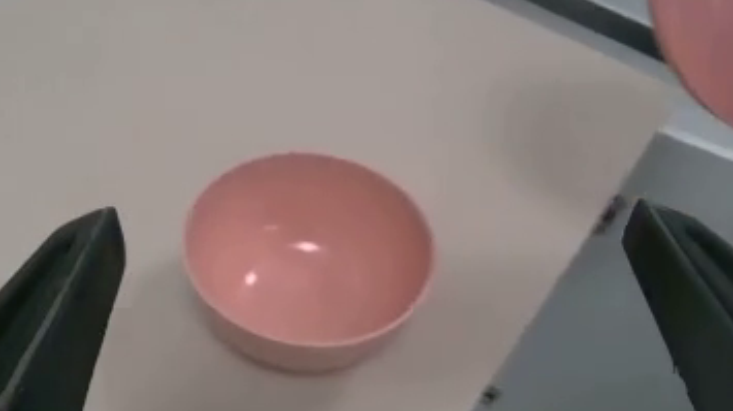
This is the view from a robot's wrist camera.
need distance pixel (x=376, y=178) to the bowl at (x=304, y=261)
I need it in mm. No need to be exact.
74
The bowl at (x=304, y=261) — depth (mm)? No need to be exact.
454
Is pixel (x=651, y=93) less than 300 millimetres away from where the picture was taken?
no
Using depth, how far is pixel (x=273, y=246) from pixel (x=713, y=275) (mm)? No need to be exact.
362
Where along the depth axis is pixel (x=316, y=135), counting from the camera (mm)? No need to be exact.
589
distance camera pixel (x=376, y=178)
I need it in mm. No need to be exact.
443
